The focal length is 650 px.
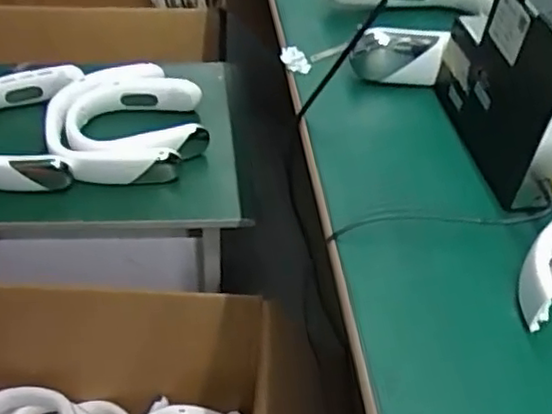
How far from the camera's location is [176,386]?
1097mm

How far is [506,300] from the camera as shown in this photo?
0.482m

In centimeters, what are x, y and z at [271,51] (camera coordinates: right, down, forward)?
(-1.3, -38.5, 165.6)

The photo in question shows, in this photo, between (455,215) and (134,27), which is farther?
(134,27)

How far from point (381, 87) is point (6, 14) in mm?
1003

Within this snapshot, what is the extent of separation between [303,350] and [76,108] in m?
0.528

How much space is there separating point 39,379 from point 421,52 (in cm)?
80.7

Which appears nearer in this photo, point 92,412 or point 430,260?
point 430,260

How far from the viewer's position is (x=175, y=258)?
4.707 ft

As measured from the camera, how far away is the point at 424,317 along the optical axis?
1.588ft

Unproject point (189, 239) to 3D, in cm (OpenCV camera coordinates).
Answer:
(-19.1, 7.2, 142.5)

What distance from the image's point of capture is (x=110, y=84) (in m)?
1.033

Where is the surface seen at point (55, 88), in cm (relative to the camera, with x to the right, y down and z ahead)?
(-35.5, -19.0, 104.6)

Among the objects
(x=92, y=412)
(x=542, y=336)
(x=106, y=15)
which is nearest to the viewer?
(x=542, y=336)

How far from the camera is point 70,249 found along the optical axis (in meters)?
1.378

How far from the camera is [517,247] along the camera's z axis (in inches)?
19.87

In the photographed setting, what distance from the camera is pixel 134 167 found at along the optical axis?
2.992 ft

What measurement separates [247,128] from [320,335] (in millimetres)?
586

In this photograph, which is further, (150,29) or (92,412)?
(150,29)

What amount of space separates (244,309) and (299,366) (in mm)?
211

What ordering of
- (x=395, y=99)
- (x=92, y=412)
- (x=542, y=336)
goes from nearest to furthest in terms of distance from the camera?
(x=542, y=336) < (x=395, y=99) < (x=92, y=412)

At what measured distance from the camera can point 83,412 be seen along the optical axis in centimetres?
114.2

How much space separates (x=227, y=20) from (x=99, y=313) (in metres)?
0.880
